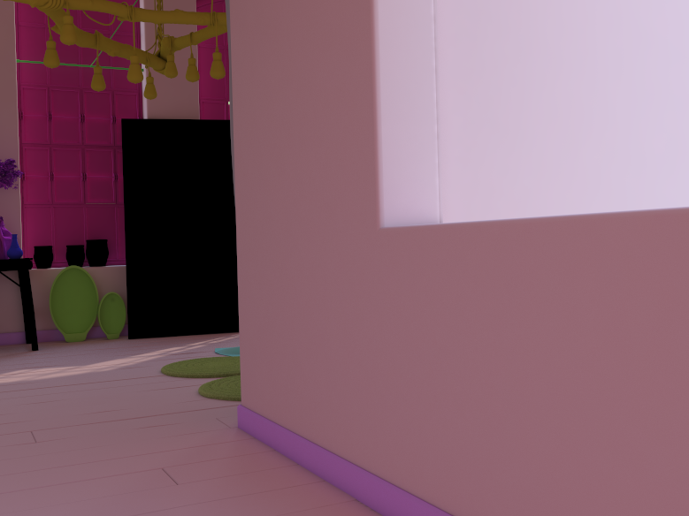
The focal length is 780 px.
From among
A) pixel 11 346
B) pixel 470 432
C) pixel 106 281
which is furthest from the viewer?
pixel 106 281

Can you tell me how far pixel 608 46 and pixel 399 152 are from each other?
111 cm

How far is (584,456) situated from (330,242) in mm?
1352

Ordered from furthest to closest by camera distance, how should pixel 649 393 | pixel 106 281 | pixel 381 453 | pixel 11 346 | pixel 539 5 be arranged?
pixel 106 281
pixel 11 346
pixel 539 5
pixel 381 453
pixel 649 393

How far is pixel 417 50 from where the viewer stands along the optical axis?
2580 millimetres

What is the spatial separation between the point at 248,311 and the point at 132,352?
3305 mm

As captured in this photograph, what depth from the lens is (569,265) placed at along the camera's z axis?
1.74 m

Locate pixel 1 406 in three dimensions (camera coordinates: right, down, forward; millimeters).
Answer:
(-1946, 845, 4480)

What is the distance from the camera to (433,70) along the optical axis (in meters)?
2.61

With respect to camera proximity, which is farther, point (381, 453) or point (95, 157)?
point (95, 157)

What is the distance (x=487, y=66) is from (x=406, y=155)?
525mm

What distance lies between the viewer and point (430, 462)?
2290mm

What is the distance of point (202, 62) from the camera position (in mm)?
8533

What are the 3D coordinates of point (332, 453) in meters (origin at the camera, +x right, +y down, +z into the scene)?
(-0.05, 0.72, 2.88)

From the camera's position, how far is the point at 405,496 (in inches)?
94.4

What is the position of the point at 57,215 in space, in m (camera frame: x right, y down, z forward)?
(-2.88, -0.43, 7.87)

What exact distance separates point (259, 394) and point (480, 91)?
1681 mm

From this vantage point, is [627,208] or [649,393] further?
[627,208]

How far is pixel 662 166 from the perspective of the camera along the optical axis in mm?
3194

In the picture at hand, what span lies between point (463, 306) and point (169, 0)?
699cm

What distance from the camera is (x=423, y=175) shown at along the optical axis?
259 centimetres

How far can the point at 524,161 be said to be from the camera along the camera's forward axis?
2.87m

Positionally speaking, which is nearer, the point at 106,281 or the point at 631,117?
the point at 631,117
